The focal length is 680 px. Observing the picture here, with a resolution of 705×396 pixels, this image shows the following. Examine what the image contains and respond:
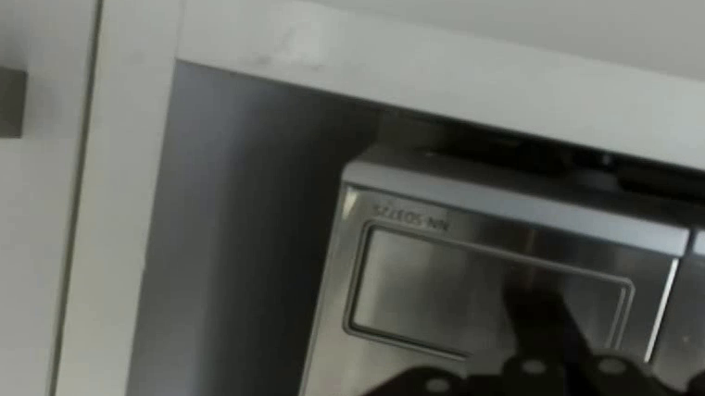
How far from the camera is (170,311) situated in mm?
192

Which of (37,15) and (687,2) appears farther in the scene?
(687,2)

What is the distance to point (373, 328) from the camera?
0.560 feet

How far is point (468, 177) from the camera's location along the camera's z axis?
0.559 feet

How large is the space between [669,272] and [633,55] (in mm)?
371

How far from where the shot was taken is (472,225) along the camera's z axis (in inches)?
6.47

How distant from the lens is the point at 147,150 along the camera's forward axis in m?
0.167

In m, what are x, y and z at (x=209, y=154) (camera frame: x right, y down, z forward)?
(-0.039, -0.012, 0.194)

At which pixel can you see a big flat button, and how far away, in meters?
[414,283], 0.168 meters

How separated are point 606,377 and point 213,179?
12.5cm

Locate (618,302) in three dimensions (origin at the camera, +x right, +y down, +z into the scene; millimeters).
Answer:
(65, 25, 160)

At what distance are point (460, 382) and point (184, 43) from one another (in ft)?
0.325

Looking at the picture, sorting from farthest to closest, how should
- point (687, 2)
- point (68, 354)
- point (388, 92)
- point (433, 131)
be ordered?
point (687, 2) > point (433, 131) > point (68, 354) > point (388, 92)

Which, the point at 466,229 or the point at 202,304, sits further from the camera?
the point at 202,304

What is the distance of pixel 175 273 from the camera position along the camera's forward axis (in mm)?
189

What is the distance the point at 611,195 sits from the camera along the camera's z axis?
181 millimetres

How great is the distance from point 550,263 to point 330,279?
0.055 meters

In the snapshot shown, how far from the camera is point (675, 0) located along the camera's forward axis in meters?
0.476
